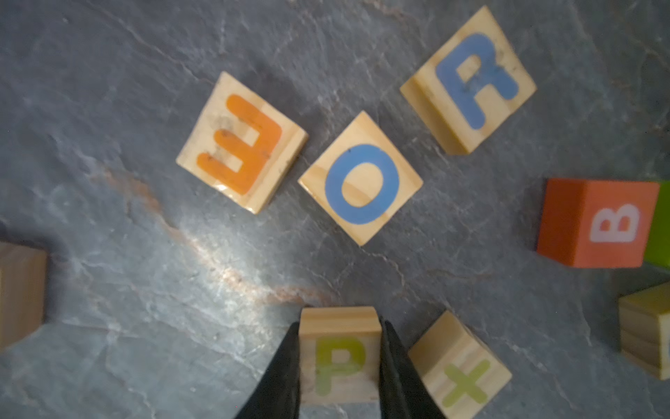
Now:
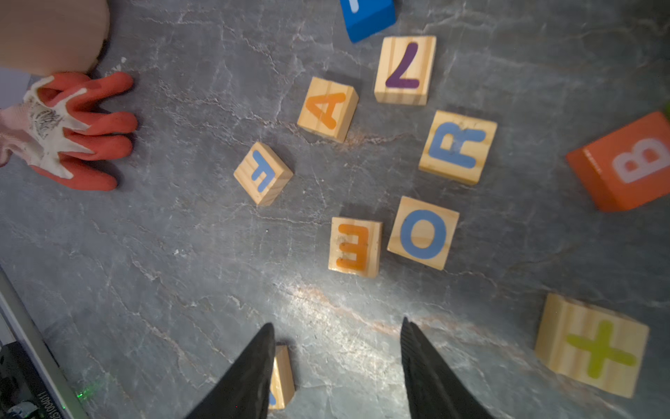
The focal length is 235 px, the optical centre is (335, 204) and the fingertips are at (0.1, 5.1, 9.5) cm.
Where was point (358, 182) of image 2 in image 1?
[300, 46]
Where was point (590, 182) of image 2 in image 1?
[552, 220]
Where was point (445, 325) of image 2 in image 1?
[323, 306]
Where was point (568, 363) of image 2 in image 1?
[433, 388]
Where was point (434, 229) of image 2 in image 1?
[381, 188]
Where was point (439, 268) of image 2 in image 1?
[358, 240]
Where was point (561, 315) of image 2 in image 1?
[455, 344]
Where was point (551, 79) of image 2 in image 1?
[594, 80]
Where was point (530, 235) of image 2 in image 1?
[466, 246]
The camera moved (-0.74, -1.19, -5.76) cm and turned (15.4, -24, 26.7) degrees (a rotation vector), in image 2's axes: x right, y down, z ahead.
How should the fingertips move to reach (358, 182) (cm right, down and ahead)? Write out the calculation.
Match in image 1: (300, 46)
Lens distortion: small
Corrected for the turn = (300, 46) rotated by (-15.4, 24, -26.7) degrees = (350, 133)
Disparity in y = 133 - 182 = -49 px
Pixels from centre = 133 - 204 = -71 px
Depth = (focal length × move down - pixels from centre × move ahead) / disparity = (235 × (-1.19) - (-71) × (-5.76)) / (-49) = (-279.65 - 408.96) / (-49) = -688.61 / (-49) = 14.1 cm
Right of the camera = (x - centre x) × depth / focal length = (358 - 335) × 14.1 / 235 = 1.4 cm
Down from the camera = (y - centre y) × depth / focal length = (182 - 204) × 14.1 / 235 = -1.3 cm
Offset = (right, down, depth) - fingertips = (1.4, -1.3, 14.1) - (0.1, 5.1, 9.5) = (1.3, -6.4, 4.6) cm
Between the fingers? no
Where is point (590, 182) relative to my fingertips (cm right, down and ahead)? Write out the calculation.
Match in image 1: (552, 220)
Lens distortion: small
Corrected for the turn = (552, 220) rotated by (-15.4, 24, -26.7) degrees = (852, 105)
Disparity in x = 852 - 590 = 262 px
Pixels from centre = 852 - 335 = 517 px
Depth = (focal length × move right - pixels from centre × move ahead) / disparity = (235 × (-0.74) - 517 × (-5.76)) / 262 = (-173.9 - (-2977.92)) / 262 = 2804.02 / 262 = 10.7 cm
Right of the camera = (x - centre x) × depth / focal length = (590 - 335) × 10.7 / 235 = 11.6 cm
Down from the camera = (y - centre y) × depth / focal length = (182 - 204) × 10.7 / 235 = -1.0 cm
Offset = (right, down, depth) - fingertips = (11.6, -1.0, 10.7) - (0.1, 5.1, 9.5) = (11.5, -6.1, 1.2) cm
Between the fingers? no
